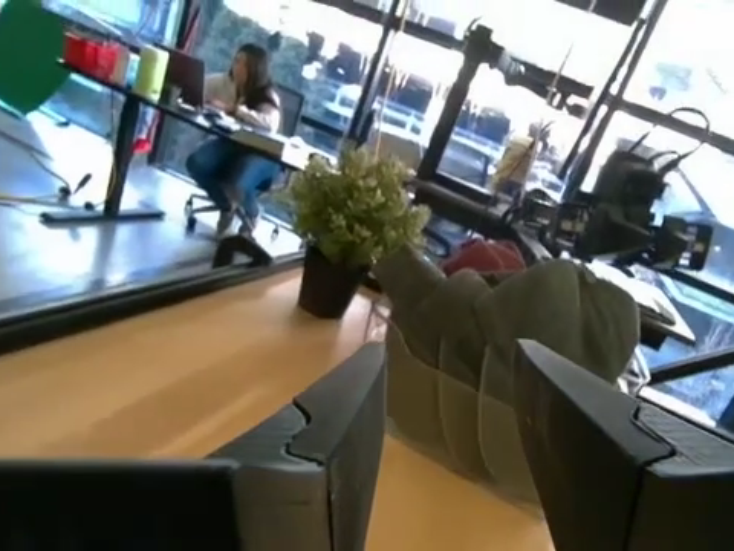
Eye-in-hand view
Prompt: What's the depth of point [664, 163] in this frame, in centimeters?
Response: ~57 cm

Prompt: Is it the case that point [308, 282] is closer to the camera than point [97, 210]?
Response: yes

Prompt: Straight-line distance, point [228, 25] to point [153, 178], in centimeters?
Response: ~146 cm

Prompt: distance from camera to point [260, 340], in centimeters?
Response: ~55 cm

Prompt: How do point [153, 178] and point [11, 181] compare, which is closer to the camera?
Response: point [11, 181]

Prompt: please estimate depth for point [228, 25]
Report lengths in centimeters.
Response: ~403 cm

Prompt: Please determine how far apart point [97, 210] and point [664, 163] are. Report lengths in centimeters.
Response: ~362 cm

